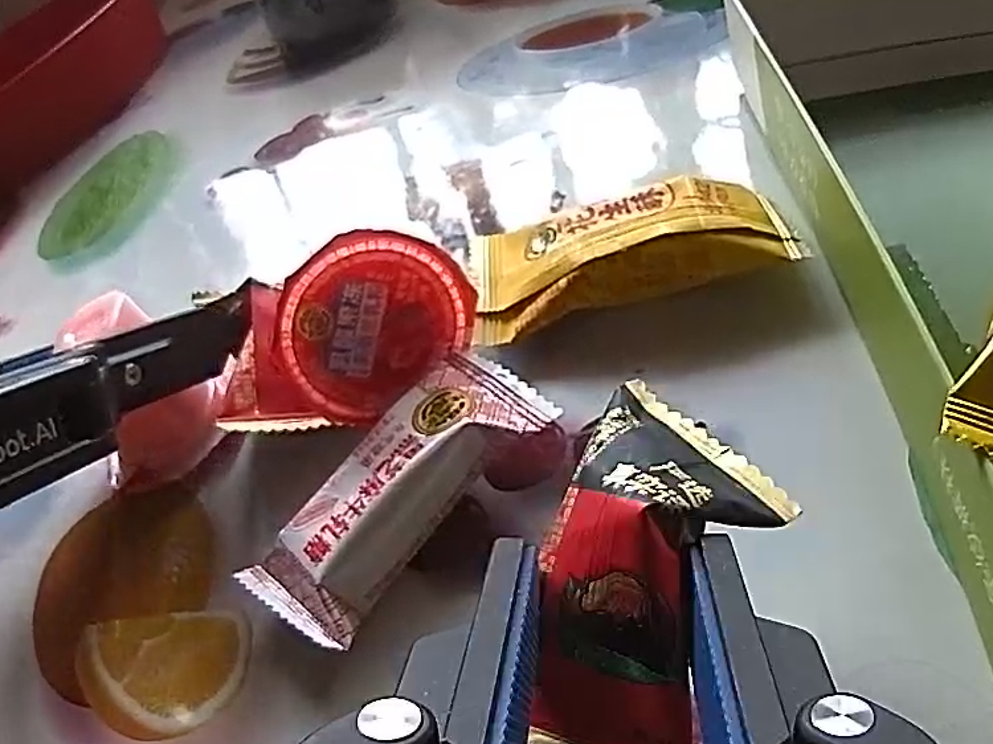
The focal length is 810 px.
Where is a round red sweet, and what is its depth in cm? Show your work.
Pixel: (374, 306)
Edges: (292, 378), (446, 255)
Size in the image = √((446 - 292)² + (378 - 255)²) = 197 px
Real size ≈ 4.5 cm
Depth = focal length × real size / size in the image = 810 × 4.5 / 197 = 18.5 cm
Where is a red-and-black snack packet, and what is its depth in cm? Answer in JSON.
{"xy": [653, 479], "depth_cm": 12.1}
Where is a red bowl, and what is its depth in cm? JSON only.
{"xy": [64, 68], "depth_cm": 35.1}
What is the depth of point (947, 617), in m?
0.133
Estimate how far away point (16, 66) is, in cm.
46.2
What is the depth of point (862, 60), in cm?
24.9
